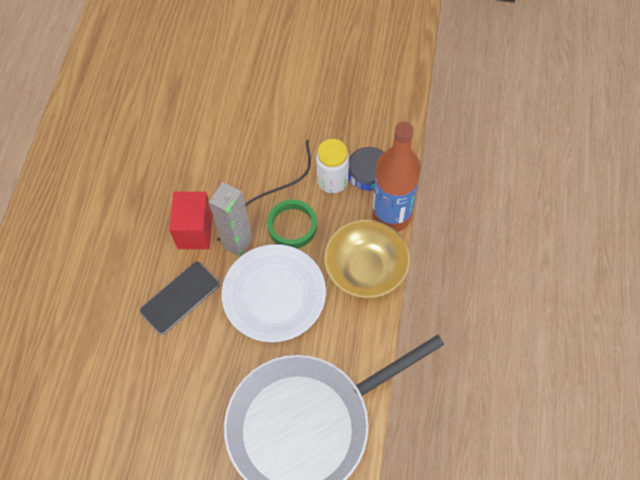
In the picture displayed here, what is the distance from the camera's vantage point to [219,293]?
1427mm

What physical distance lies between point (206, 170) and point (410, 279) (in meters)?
1.04

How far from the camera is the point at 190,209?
140.7 cm

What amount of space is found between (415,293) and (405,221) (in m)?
0.97

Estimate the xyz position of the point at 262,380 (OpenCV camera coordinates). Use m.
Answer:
(-0.100, 0.245, 1.335)

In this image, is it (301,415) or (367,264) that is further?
(367,264)

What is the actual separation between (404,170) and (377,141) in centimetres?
29.0

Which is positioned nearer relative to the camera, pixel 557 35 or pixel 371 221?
pixel 371 221

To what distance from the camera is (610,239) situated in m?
2.45

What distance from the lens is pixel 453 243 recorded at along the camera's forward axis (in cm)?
245.0

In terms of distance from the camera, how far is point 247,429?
1.32 metres

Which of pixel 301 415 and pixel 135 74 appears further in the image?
pixel 135 74

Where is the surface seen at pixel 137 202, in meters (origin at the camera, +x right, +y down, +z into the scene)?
(-0.360, -0.074, 1.511)

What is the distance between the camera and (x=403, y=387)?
7.405ft

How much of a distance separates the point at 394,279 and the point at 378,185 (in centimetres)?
18.4

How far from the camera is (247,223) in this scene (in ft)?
4.60

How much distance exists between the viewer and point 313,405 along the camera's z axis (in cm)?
133.1
